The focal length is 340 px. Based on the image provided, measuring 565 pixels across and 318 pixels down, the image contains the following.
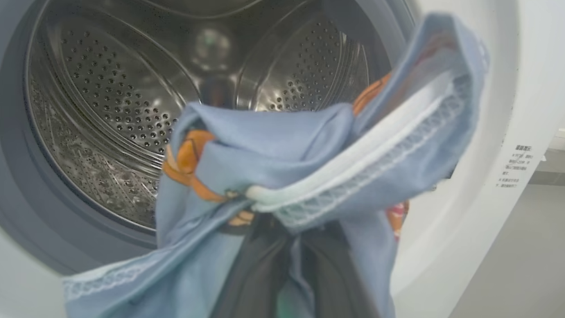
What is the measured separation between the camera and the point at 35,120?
0.825ft

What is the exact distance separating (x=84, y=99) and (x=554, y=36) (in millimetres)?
529

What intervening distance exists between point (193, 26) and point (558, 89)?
0.435 m

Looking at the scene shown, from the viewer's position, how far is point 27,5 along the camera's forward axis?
168 mm

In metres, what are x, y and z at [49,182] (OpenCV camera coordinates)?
(-0.179, 0.018, 0.270)

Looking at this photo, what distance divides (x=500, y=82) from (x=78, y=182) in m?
0.370

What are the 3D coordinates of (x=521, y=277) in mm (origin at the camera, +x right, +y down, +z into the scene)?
(606, 302, 833)

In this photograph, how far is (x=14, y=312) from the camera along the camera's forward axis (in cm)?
27.8

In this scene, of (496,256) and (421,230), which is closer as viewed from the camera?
(421,230)

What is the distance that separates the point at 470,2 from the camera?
212mm

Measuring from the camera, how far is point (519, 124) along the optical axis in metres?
0.264

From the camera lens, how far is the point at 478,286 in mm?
788

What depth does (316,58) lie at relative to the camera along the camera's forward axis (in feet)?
1.759

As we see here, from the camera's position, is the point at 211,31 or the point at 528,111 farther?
the point at 211,31

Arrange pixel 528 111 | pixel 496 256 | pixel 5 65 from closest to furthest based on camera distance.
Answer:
1. pixel 5 65
2. pixel 528 111
3. pixel 496 256

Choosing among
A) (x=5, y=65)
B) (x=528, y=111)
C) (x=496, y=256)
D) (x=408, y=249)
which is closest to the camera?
(x=5, y=65)

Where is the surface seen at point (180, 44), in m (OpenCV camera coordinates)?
(-0.147, -0.166, 0.483)

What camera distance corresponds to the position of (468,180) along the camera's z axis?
0.989 feet

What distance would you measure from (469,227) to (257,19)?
1.253 feet

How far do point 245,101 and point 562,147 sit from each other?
144.4cm

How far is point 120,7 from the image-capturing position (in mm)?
427

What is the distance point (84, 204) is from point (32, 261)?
63 mm
